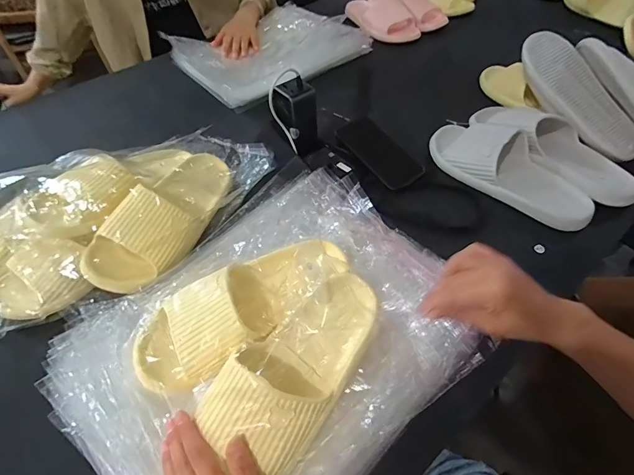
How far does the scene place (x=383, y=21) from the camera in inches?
36.77

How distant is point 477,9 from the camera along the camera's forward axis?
1039 millimetres

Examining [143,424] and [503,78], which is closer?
[143,424]

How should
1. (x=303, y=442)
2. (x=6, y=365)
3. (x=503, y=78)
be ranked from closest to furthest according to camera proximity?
1. (x=303, y=442)
2. (x=6, y=365)
3. (x=503, y=78)

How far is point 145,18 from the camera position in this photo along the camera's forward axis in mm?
1035

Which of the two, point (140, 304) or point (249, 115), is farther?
point (249, 115)

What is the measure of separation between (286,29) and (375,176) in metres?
0.61

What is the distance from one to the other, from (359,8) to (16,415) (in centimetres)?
116.0

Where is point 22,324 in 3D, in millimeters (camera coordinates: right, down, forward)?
(-363, 108, 440)

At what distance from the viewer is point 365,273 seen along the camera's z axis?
456 mm

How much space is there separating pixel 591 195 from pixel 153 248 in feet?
2.12

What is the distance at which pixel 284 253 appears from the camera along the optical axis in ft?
1.48

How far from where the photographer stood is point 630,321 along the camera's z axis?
1.01 metres

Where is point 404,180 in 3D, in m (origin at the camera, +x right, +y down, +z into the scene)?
(0.142, -0.092, 0.578)

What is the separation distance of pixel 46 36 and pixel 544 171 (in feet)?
4.59

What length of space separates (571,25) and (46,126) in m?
1.36

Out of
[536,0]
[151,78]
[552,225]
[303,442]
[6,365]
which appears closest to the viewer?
[303,442]

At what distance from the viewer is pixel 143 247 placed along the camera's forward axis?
0.47 metres

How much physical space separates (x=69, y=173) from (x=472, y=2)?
111.6cm

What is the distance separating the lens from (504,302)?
317 mm

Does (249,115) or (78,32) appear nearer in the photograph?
(249,115)

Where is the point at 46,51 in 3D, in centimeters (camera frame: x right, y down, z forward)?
(-85.6, -59.0, 113.1)

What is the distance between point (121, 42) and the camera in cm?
105.9
